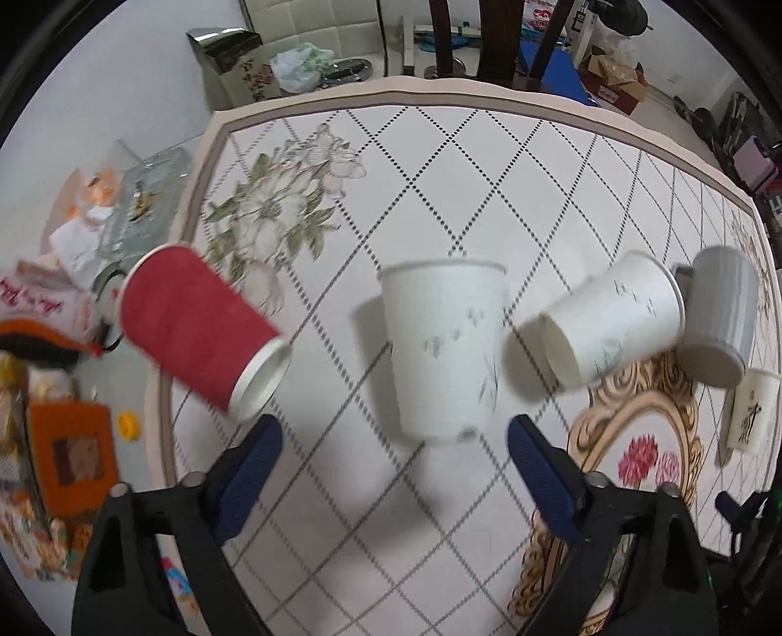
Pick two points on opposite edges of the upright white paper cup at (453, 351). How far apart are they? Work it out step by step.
Real size ≈ 9.8 cm
Opposite edges: (440, 258), (465, 435)
Size in the image = √((465 − 440)² + (435 − 258)²) = 179 px
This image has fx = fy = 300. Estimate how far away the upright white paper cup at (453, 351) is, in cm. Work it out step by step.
Distance from the camera = focal length × real size ÷ size in the image = 300 × 9.8 ÷ 179 = 16.4 cm
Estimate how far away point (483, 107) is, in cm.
25.0
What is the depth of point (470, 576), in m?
0.186
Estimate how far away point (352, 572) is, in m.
0.194
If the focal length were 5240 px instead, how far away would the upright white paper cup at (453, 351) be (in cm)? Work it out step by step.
Distance from the camera = focal length × real size ÷ size in the image = 5240 × 9.8 ÷ 179 = 286.9 cm
